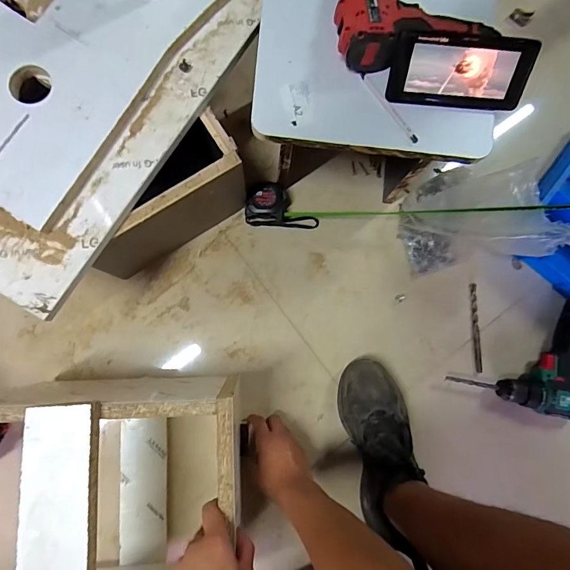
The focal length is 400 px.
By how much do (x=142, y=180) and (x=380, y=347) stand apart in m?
0.472

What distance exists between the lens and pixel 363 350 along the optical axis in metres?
0.704

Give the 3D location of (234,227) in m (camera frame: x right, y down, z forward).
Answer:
(-0.090, -0.102, 0.713)

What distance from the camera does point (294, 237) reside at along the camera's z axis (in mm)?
717

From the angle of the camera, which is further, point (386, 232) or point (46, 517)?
point (386, 232)

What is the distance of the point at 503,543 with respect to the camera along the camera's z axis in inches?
13.27

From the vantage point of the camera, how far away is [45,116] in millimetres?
474

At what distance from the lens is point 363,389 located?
63.8cm

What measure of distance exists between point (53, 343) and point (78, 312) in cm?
6.4

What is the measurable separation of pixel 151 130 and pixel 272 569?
26.57 inches

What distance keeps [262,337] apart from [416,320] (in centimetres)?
27.3

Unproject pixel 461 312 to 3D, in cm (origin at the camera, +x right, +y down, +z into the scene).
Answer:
(31.4, 4.9, 71.2)

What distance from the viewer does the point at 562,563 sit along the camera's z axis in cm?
29.1

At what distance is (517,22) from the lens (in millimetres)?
755

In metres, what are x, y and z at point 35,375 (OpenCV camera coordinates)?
(-0.409, 0.149, 0.655)

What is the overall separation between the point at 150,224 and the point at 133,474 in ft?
1.326

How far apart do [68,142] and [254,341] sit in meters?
0.399

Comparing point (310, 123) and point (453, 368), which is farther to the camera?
point (453, 368)

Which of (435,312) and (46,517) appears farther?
(435,312)

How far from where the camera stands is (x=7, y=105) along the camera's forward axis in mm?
472

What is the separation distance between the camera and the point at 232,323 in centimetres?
69.2

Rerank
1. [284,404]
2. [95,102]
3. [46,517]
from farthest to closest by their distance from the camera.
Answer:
[284,404] > [95,102] > [46,517]

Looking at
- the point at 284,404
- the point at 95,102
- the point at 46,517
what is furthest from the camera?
the point at 284,404
